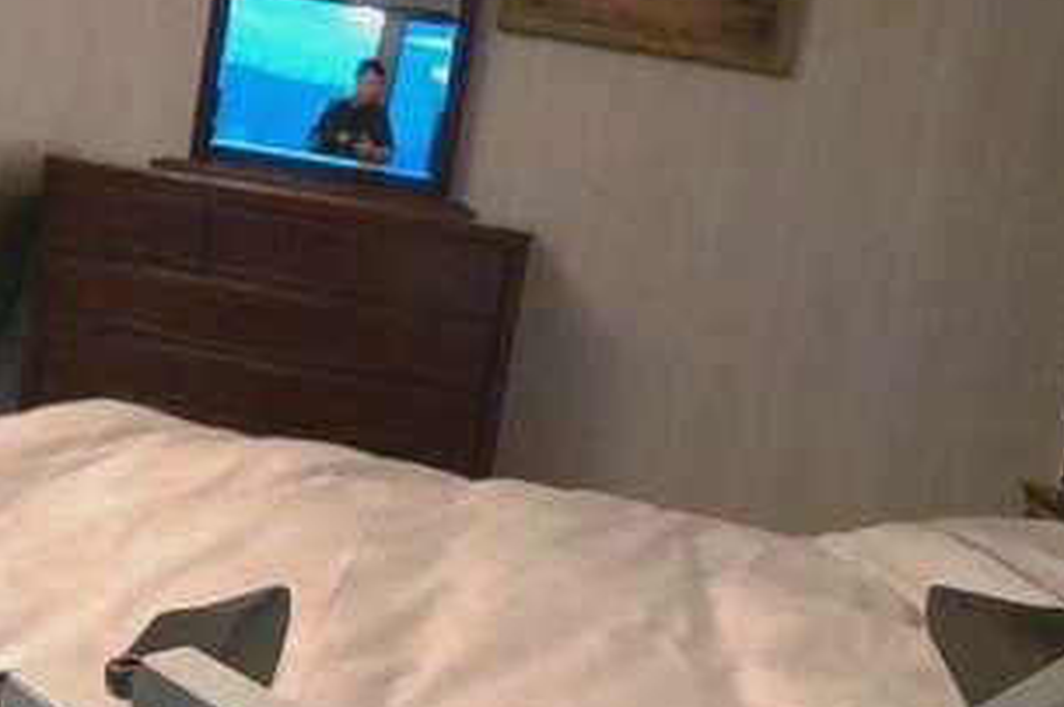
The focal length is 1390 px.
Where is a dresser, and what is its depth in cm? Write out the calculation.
Location: (211, 295)
Edges: (36, 267), (509, 346)
Size in the image = sqrt((509 - 36)^2 + (346 - 267)^2) = 480 px
True size ≈ 110.7 cm
Depth = focal length * true size / size in the image = 1390 * 110.7 / 480 = 320.6 cm
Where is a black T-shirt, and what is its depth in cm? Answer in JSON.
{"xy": [351, 120], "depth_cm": 361.5}
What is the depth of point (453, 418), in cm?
322.6
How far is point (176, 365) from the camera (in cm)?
321.1
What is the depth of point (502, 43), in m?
3.632
